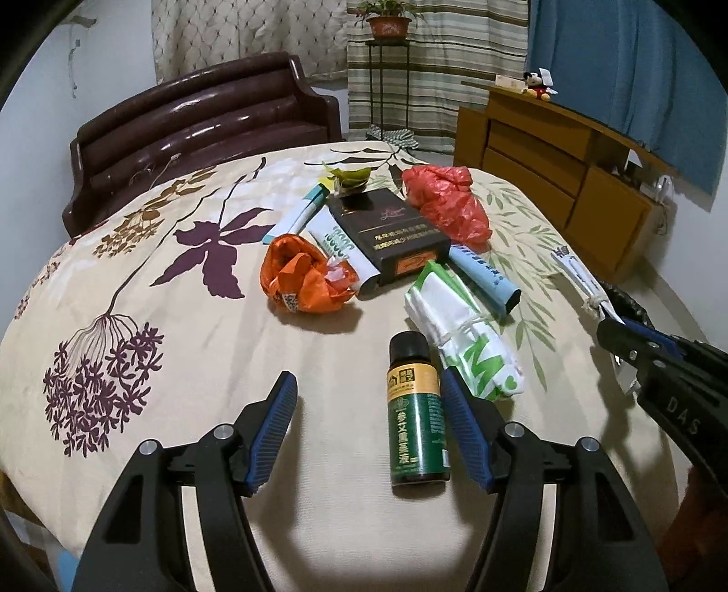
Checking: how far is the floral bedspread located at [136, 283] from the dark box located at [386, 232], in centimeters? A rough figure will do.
I get 22 centimetres.
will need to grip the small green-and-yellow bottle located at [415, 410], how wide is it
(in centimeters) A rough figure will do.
2 centimetres
